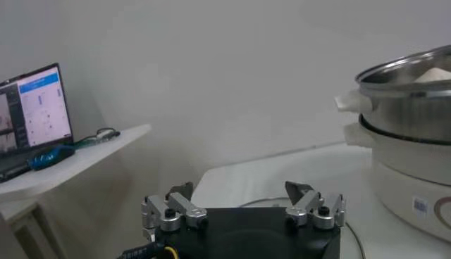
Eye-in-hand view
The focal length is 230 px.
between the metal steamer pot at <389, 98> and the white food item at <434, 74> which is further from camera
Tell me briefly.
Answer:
The white food item, I'd say.
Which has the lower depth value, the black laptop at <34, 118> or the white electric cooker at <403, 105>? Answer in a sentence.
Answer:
I'd say the white electric cooker.
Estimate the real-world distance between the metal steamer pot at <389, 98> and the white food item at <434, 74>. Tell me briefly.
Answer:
Looks like 158 millimetres.
